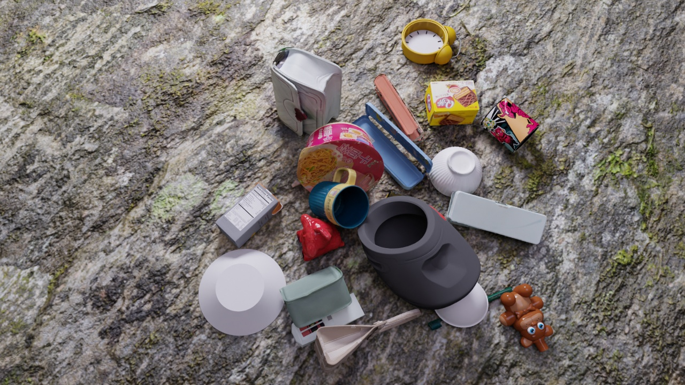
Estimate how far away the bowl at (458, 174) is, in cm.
107.3
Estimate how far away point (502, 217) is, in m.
1.000
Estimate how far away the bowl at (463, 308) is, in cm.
96.2
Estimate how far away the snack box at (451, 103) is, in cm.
113.8
